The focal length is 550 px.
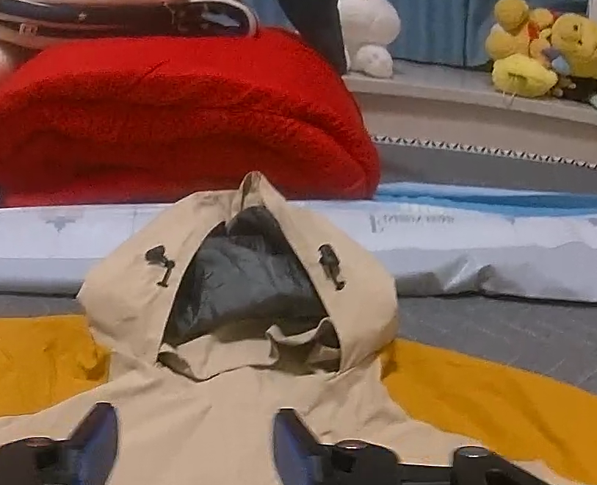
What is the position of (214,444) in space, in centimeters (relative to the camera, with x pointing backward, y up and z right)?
(-35.9, -13.9, -5.5)

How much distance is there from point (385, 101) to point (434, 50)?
2.401 feet

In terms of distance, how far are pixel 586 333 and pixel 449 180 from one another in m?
0.472

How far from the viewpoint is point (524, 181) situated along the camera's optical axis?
1016 millimetres

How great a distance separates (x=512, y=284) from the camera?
60.2cm

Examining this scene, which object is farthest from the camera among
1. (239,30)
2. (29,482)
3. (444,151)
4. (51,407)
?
(444,151)

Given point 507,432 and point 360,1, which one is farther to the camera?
point 360,1

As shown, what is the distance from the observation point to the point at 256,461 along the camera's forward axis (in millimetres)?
349

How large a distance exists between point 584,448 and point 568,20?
1191 mm

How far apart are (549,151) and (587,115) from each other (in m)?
0.137

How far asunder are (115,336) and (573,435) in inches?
14.91

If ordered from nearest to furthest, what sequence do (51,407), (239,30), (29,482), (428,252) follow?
1. (29,482)
2. (51,407)
3. (428,252)
4. (239,30)

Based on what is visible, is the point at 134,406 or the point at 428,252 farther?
the point at 428,252

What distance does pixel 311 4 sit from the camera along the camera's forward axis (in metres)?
0.852

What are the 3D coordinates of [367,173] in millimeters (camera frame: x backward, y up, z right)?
(-766, 97, 97)

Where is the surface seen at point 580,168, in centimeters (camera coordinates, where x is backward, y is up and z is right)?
(-116.9, 18.0, 66.6)

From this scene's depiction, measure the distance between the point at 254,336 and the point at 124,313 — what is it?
11.3cm

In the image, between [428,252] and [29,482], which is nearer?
[29,482]

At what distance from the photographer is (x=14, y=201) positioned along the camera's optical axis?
0.745 m

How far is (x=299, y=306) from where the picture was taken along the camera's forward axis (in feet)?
1.507

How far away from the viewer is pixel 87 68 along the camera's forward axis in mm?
671

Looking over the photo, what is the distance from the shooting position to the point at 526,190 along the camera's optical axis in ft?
3.133

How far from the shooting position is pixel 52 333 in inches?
18.25
